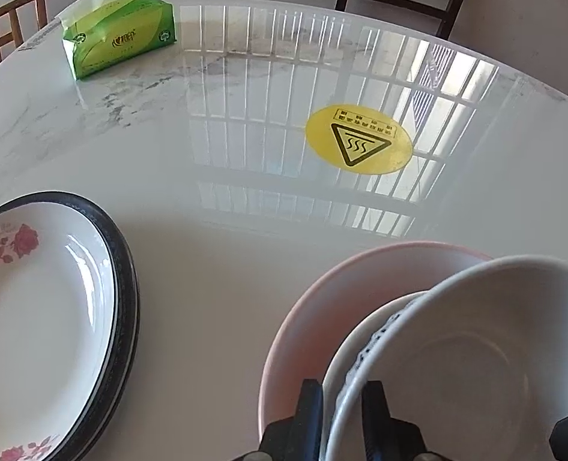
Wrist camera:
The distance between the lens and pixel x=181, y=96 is 33.4 cm.
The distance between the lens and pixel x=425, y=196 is 27.6 cm.
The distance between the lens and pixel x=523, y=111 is 39.1 cm.
